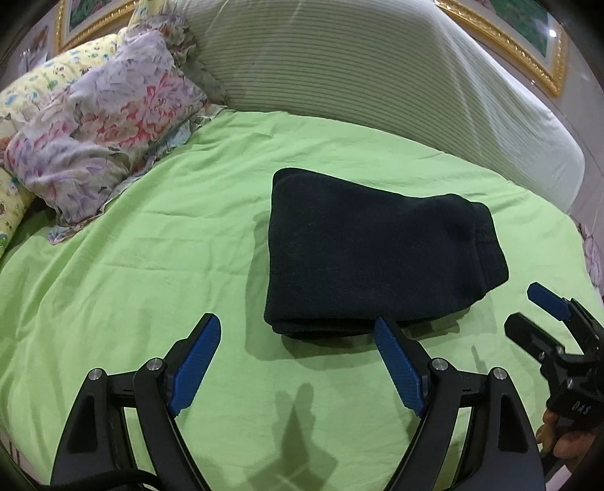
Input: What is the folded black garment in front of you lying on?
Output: The folded black garment is lying on a light green sheet.
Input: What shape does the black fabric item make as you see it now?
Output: It makes a roughly rectangular shape.
Input: which one is more distant point [403, 94] or the black pants at [377, 260]
Output: Point [403, 94].
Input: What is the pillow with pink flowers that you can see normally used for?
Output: A pillow is normally used to support the head while resting or sleeping.
Input: How far from the camera would you say the green bed sheet at [150, 264] is, in centimetres?
Output: 22.7 centimetres.
Input: what is the distance from camera to point [248, 59] minus the distance to point [476, 292]
I need it in centimetres.
Output: 14.8 centimetres.
Input: In this picture, how far from the camera is point [141, 237], in centimetres?
Output: 24.7 centimetres.
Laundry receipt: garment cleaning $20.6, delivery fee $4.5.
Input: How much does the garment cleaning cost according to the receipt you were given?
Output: The garment cleaning costs $20.6.
